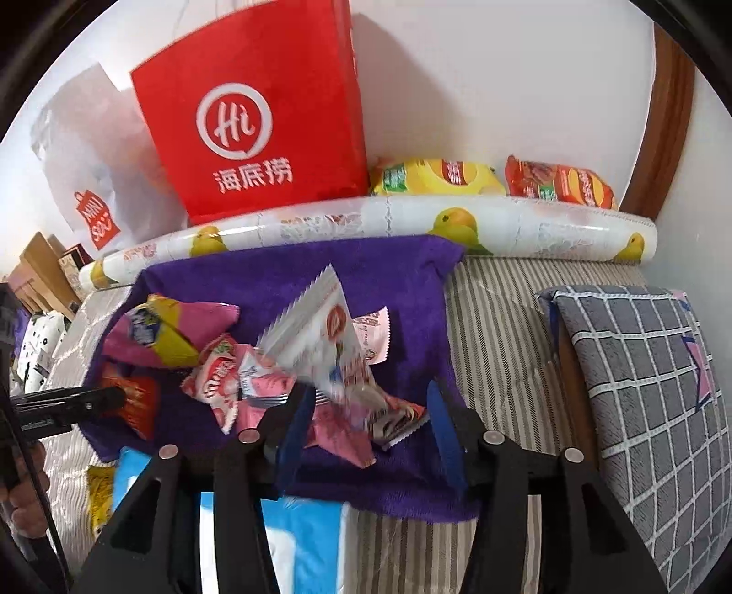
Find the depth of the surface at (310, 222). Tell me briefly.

Roughly 0.242 metres.

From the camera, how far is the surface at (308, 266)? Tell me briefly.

0.253 metres, roughly.

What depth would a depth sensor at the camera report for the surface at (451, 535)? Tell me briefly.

Approximately 0.128 metres.

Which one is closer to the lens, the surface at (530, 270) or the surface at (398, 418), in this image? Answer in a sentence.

That would be the surface at (398, 418).

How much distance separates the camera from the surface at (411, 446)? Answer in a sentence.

That's 0.153 metres.

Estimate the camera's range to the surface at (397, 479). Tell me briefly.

Around 0.138 metres.

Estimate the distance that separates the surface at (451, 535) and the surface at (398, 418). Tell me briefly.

Around 0.087 metres.

